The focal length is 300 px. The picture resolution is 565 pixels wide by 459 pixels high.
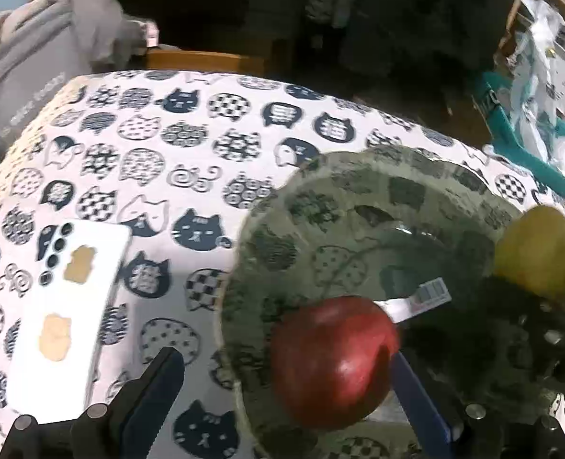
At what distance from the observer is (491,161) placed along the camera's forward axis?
0.877 ft

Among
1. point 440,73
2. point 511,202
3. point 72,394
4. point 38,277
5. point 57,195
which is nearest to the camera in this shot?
point 72,394

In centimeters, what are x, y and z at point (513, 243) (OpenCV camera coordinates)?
(12.0, 0.3, 11.9)

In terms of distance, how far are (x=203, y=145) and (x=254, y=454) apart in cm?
24.4

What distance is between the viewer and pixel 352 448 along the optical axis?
0.470ft

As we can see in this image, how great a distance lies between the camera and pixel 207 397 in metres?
0.155

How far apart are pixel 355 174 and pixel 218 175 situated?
116mm

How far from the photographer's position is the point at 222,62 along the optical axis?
0.620 metres

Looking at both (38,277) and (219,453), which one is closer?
(219,453)

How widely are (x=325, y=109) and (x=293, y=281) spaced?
17.1cm

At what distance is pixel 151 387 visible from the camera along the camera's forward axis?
0.248 ft

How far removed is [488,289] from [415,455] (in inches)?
4.84

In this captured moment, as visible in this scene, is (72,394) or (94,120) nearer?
(72,394)

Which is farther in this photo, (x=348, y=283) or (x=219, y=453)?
(x=348, y=283)

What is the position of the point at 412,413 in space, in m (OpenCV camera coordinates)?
(0.044, 0.060, 0.077)

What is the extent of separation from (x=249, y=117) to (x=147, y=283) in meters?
0.174

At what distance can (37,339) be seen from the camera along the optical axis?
5.66 inches

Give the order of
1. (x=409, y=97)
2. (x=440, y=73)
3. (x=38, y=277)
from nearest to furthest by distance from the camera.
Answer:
(x=38, y=277) < (x=440, y=73) < (x=409, y=97)

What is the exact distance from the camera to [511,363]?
163 millimetres

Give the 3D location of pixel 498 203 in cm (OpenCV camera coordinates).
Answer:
(17.5, -2.8, 19.2)

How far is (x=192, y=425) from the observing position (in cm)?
14.3

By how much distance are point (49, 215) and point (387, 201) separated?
0.298 metres

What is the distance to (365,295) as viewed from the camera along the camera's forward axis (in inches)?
7.97
